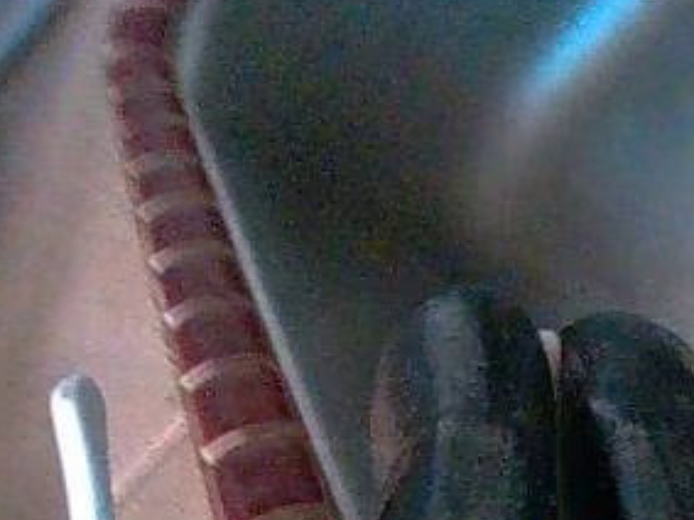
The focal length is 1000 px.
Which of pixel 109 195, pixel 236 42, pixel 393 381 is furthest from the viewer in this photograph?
pixel 236 42

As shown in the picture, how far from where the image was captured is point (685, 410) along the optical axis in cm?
7.6

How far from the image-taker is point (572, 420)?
3.17 inches

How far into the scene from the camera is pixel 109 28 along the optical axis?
303 millimetres

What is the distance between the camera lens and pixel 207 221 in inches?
9.09

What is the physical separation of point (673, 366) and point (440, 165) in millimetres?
259

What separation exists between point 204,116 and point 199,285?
0.245 feet

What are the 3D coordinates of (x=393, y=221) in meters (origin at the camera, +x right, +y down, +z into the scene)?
(0.015, -0.011, 0.307)

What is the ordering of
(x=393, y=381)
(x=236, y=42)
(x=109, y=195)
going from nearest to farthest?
(x=393, y=381) → (x=109, y=195) → (x=236, y=42)

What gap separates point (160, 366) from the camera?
8.03 inches

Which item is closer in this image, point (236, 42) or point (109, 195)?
point (109, 195)

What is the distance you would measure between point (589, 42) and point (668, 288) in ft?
0.32

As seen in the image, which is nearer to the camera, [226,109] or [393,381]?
[393,381]

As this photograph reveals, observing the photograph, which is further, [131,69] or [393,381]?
[131,69]

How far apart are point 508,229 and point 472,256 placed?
0.02 meters

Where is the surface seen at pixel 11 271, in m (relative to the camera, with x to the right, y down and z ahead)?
(-0.088, 0.004, 0.278)

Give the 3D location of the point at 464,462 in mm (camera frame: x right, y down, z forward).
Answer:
(8, 14, 68)

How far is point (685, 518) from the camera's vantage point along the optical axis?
0.204 ft

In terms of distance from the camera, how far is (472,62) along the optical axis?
0.34 m

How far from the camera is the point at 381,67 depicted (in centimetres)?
32.7

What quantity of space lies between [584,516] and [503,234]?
268 millimetres

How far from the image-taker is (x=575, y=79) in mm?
349

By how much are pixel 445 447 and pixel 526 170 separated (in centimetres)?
28.4
